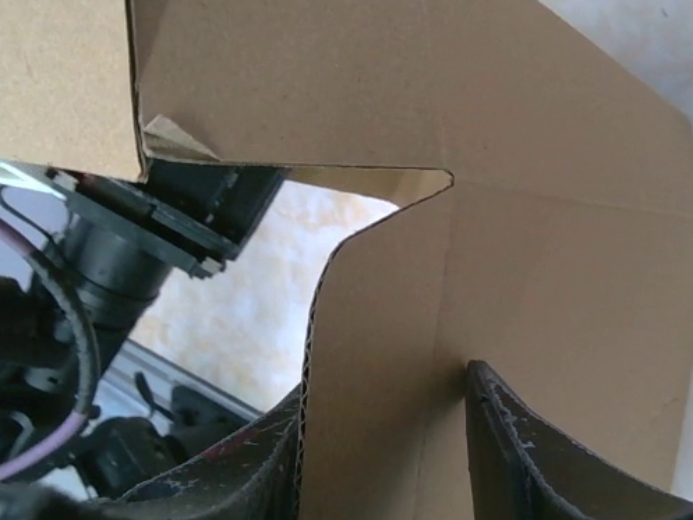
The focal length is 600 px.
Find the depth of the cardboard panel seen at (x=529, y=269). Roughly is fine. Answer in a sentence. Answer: The estimated depth of the cardboard panel seen at (x=529, y=269) from the camera is 15 cm.
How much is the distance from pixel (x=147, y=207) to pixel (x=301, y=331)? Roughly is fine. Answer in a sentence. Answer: The segment joining pixel (x=147, y=207) and pixel (x=301, y=331) has a length of 24 cm.
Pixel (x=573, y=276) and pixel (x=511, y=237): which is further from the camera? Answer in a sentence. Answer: For pixel (x=573, y=276) versus pixel (x=511, y=237), the deeper object is pixel (x=573, y=276).
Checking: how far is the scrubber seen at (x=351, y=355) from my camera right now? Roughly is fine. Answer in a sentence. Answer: I'd need a view that shows the scrubber, and this one doesn't.
